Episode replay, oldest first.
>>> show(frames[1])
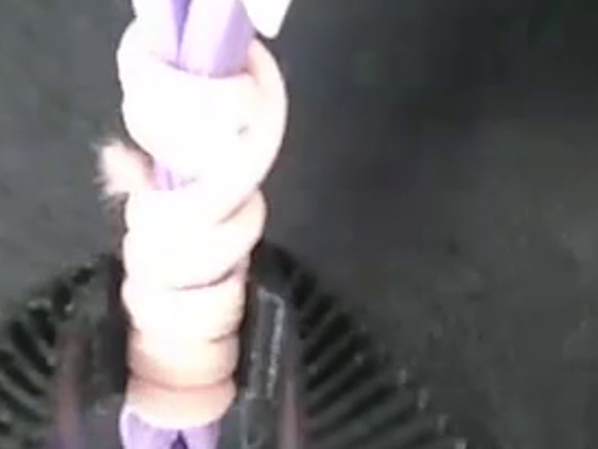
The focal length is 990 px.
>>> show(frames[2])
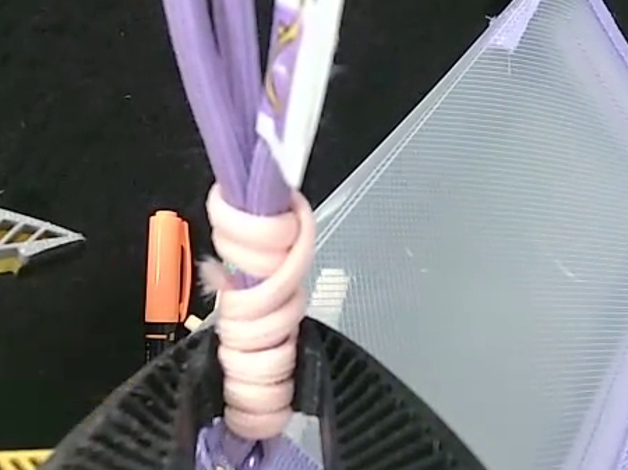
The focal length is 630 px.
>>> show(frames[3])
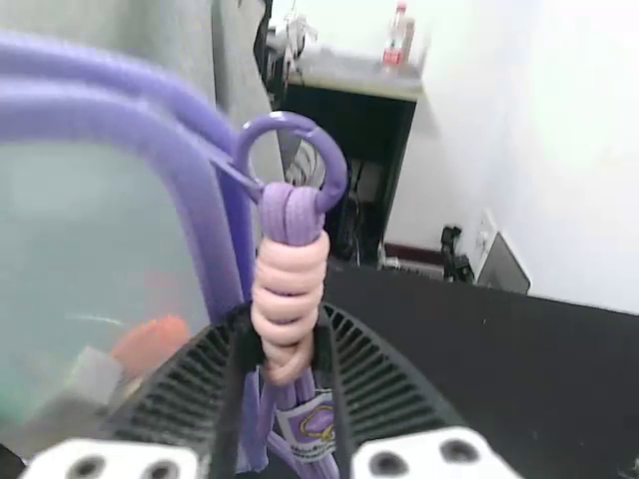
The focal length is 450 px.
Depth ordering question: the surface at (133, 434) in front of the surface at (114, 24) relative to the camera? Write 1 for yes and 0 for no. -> 1
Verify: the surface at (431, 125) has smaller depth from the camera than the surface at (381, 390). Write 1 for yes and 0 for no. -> 0
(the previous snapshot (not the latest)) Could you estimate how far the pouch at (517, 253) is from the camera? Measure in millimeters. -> 204
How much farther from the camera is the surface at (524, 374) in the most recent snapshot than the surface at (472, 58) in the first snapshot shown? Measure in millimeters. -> 144
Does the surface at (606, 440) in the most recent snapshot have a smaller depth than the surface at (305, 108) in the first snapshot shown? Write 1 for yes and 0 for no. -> 0
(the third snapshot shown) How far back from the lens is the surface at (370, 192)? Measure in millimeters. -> 1698
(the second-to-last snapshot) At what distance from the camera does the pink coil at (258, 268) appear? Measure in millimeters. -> 78
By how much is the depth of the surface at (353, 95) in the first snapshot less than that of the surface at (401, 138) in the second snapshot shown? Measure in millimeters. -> 94
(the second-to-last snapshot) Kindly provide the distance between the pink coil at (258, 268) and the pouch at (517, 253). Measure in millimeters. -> 145
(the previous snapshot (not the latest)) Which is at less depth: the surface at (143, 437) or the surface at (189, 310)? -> surface at (143, 437)
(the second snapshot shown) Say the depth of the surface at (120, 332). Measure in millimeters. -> 231
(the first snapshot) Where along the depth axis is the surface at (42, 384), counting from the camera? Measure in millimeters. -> 103
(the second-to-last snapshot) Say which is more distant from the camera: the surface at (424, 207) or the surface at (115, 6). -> surface at (115, 6)
